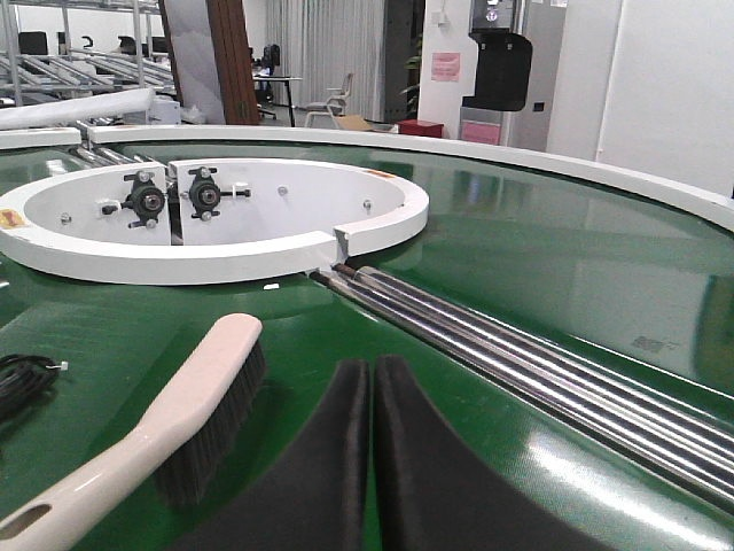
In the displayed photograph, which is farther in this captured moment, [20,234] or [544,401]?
[20,234]

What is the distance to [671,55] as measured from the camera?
3114 mm

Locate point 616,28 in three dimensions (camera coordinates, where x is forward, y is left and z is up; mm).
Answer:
(3280, -1440, 1314)

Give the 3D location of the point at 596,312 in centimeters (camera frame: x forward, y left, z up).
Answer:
(61.2, -24.9, -6.1)

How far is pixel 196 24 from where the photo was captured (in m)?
2.028

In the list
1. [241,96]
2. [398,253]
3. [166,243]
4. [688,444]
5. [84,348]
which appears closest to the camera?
[688,444]

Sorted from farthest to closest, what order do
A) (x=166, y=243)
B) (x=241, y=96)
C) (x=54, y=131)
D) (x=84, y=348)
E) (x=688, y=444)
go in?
(x=241, y=96)
(x=54, y=131)
(x=166, y=243)
(x=84, y=348)
(x=688, y=444)

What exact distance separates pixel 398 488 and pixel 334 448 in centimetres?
1.1

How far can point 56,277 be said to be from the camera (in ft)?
2.081

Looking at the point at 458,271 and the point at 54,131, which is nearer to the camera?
the point at 458,271

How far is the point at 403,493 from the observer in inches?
2.82

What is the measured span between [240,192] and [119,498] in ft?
3.066

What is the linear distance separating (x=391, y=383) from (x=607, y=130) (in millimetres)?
3726

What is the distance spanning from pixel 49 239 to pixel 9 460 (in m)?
0.344

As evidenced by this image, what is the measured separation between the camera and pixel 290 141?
67.08 inches

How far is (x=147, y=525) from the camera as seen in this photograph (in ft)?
1.039

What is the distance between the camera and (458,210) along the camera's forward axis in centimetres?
101.1

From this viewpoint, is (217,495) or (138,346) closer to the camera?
(217,495)

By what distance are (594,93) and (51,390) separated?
141.17 inches

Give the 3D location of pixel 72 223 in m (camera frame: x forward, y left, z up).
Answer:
(0.918, 0.472, 0.053)

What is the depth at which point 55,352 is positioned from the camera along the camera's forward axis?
0.487 meters

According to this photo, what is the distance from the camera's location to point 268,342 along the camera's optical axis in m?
0.520

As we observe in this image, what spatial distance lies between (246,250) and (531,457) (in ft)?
1.257
